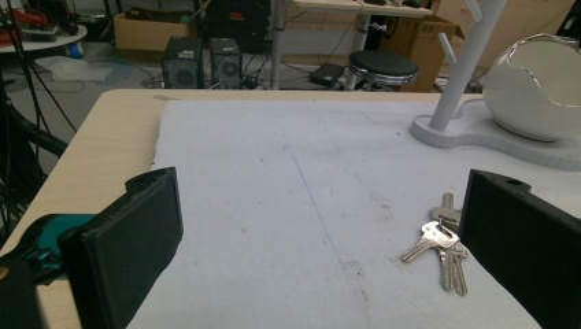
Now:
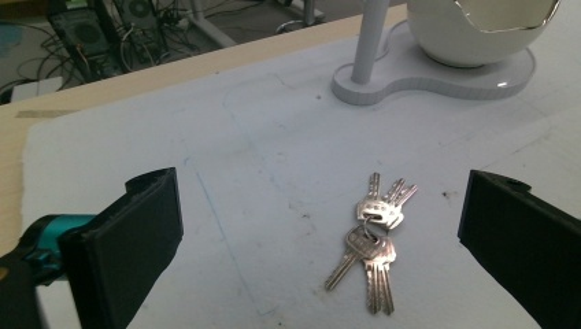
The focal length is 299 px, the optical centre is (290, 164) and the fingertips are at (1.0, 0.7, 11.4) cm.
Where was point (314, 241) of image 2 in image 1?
[392, 225]
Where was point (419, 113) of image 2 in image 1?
[490, 163]
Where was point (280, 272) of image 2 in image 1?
[360, 238]
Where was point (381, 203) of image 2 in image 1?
[455, 212]
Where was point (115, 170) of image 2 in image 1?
[230, 140]
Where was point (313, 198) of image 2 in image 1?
[391, 196]
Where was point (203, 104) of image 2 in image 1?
[301, 117]
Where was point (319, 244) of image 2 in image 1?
[397, 228]
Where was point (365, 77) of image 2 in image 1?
[441, 126]
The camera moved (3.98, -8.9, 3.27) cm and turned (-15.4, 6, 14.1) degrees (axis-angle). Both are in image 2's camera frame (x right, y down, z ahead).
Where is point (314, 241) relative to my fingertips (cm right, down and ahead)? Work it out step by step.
In image 1: (392, 225)
Lens distortion: small
With the camera's turn undone = (392, 225) rotated by (15.4, -6, -14.1) degrees = (359, 122)
Disparity in y = 122 - 241 = -119 px
Pixels from centre = 122 - 164 = -42 px
Depth = (focal length * move down - pixels from centre * move ahead) / disparity = (299 * (-8.9) - (-42) * 3.27) / (-119) = (-2661.1 - (-137.34)) / (-119) = -2523.76 / (-119) = 21.2 cm
Right of the camera = (x - centre x) * depth / focal length = (314 - 290) * 21.2 / 299 = 1.7 cm
Down from the camera = (y - centre y) * depth / focal length = (241 - 164) * 21.2 / 299 = 5.5 cm
From the fingertips = (right, down, depth) - fingertips = (1.7, 5.5, 21.2) - (1.0, 0.7, 11.4) = (0.7, 4.8, 9.8) cm
Would closing now pinch that exact spot? no
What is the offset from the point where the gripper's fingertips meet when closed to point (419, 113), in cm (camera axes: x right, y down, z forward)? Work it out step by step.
In image 1: (490, 163)
Lens distortion: small
With the camera's turn undone = (490, 163) rotated by (15.4, -6, -14.1) degrees = (442, 38)
Disparity in y = 38 - 113 = -75 px
Pixels from centre = 38 - 164 = -126 px
Depth = (focal length * move down - pixels from centre * move ahead) / disparity = (299 * (-8.9) - (-126) * 3.27) / (-75) = (-2661.1 - (-412.02)) / (-75) = -2249.08 / (-75) = 30.0 cm
Right of the camera ~ 13.1 cm
Down from the camera ~ -5.2 cm
From the fingertips = (right, down, depth) - fingertips = (13.1, -5.2, 30.0) - (1.0, 0.7, 11.4) = (12.1, -5.9, 18.6) cm
Would closing now pinch that exact spot? no
